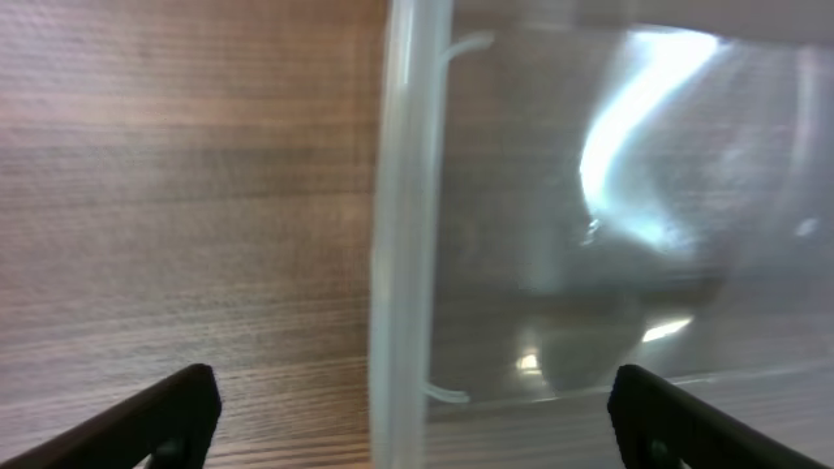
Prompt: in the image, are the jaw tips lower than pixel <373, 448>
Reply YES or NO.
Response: NO

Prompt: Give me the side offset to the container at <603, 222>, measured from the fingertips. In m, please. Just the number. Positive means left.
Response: -0.08

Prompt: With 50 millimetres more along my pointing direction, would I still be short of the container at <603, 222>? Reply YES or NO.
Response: YES

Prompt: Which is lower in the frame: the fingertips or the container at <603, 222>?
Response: the fingertips

